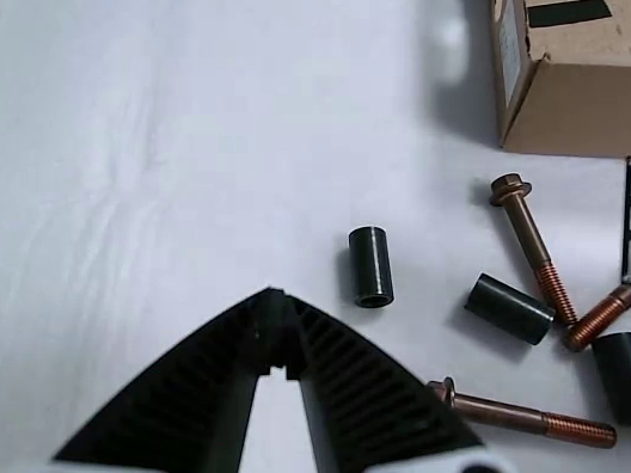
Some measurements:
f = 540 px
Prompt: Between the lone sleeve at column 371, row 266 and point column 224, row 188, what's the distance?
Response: 0.095m

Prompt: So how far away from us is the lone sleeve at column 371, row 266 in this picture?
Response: 0.247m

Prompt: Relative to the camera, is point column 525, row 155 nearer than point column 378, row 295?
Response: no

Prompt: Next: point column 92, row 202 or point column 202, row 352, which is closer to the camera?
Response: point column 202, row 352

